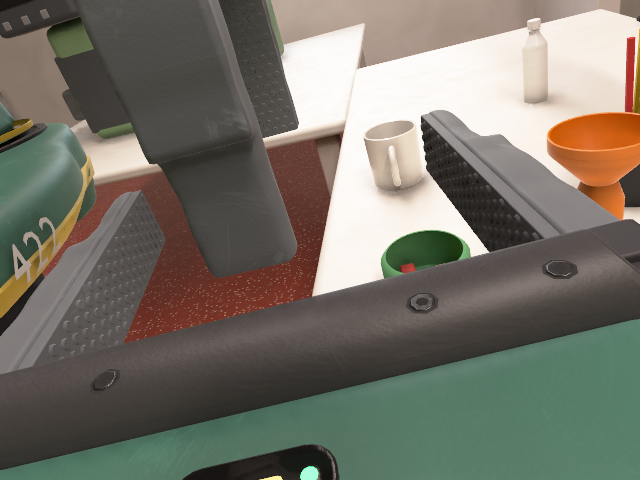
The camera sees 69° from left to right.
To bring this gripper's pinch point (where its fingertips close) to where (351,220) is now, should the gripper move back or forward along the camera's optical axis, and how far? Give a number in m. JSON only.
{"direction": "forward", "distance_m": 0.559}

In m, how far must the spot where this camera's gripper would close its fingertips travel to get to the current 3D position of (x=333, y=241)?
0.520

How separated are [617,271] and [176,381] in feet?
0.214

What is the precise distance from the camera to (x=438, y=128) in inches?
6.23

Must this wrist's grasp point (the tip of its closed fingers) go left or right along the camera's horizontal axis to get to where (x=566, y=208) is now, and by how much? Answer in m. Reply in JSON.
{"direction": "right", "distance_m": 0.066}

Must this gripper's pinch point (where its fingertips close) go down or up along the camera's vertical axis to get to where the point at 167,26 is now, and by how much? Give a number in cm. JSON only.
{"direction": "up", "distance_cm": 1.8}

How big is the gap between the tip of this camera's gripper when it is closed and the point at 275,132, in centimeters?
5.5

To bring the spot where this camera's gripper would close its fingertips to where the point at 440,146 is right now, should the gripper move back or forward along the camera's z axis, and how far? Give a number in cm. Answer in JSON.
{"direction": "back", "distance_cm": 2.7}

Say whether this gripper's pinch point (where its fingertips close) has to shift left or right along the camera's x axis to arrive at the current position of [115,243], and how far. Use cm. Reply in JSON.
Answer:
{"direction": "left", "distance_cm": 5.3}

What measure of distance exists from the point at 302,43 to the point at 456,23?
4.207ft

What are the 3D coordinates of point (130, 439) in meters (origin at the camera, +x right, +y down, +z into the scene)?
(-0.026, 0.027, 0.062)

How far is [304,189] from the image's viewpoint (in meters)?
2.830

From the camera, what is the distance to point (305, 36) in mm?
3561

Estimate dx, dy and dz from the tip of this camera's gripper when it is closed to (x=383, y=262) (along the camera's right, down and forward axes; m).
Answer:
(0.085, 0.049, 0.342)

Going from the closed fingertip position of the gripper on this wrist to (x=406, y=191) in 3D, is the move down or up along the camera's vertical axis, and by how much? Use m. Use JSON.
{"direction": "up", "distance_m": 0.058}

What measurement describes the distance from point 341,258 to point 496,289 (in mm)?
588

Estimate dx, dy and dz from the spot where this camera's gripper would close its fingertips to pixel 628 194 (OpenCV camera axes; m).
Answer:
(0.397, -0.033, 0.392)

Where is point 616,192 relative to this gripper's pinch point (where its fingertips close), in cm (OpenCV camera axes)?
(29.1, -2.1, 24.9)

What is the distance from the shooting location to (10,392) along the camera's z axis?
2.97 inches

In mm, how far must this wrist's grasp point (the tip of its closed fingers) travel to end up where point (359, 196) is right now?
633
